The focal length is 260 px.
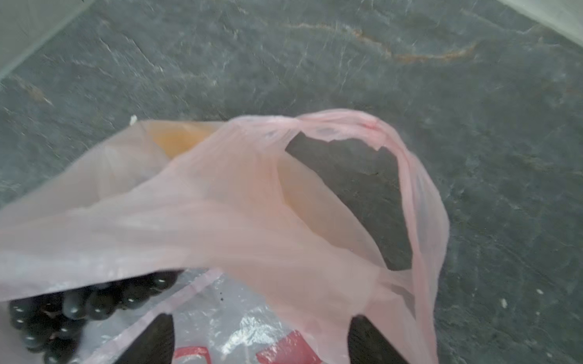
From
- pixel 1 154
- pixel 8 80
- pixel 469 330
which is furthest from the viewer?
pixel 8 80

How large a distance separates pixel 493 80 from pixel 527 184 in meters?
0.090

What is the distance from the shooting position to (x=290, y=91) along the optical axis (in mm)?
248

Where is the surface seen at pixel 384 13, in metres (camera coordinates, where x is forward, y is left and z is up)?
(0.273, -0.090, 0.158)

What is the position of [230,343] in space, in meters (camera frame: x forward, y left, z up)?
(0.193, 0.046, -0.111)

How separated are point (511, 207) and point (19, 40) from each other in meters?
0.563

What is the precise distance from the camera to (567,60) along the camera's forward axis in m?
0.262

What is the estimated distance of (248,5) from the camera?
274 millimetres

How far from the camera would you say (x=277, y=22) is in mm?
268

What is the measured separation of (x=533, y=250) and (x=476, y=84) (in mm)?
135

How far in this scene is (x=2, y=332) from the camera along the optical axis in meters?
0.187

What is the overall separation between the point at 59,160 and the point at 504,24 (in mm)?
438

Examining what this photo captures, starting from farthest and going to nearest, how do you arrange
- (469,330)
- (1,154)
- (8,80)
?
(8,80) → (1,154) → (469,330)

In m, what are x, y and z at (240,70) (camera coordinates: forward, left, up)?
(0.253, 0.053, 0.103)

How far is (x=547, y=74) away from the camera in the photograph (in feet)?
0.846

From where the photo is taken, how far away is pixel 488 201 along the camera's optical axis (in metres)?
0.227

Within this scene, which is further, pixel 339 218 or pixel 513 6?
pixel 513 6

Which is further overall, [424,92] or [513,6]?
[513,6]

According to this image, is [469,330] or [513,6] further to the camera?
[513,6]

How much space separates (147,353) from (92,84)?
28.1 centimetres

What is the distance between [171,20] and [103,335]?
0.939 ft

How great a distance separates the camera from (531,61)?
0.856 ft

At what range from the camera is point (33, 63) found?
25.1 centimetres
